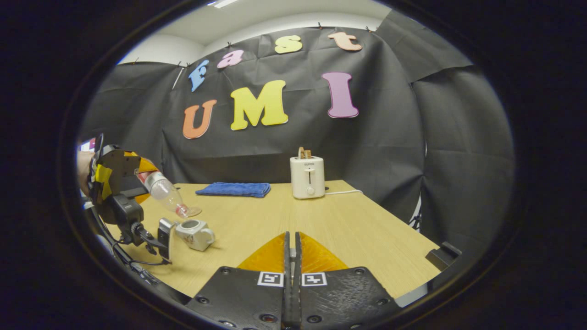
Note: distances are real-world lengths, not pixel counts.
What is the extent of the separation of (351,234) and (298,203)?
0.889 ft

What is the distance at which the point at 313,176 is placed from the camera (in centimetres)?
56.5

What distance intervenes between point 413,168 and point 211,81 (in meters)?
1.58

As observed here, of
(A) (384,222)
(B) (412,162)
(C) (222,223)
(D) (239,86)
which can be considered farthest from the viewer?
(D) (239,86)

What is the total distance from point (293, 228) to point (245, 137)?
720mm

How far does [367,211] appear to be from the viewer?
0.39 meters

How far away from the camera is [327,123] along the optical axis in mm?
723

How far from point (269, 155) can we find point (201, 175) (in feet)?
1.91

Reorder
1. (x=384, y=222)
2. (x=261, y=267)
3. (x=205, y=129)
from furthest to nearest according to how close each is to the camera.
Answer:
1. (x=205, y=129)
2. (x=384, y=222)
3. (x=261, y=267)

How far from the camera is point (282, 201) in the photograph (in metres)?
0.57

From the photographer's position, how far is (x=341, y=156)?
77.3cm

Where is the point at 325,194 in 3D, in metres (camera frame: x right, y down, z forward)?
(0.147, 0.069, 0.618)

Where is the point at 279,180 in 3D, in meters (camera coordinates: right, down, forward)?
(-0.065, 0.008, 0.878)

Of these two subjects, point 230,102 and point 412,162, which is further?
point 230,102

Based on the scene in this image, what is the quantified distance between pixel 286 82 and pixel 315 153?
0.52 m

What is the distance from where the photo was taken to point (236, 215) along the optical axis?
1.487ft

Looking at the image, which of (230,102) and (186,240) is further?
(230,102)

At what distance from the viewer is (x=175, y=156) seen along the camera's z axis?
1.01 metres

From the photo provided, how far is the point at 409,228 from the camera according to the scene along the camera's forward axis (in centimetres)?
25.5

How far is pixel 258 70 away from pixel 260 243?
3.589ft

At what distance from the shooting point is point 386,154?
26.65 inches

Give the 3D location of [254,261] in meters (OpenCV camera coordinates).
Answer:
(-0.025, 0.063, 0.087)

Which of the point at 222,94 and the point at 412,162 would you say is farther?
the point at 222,94
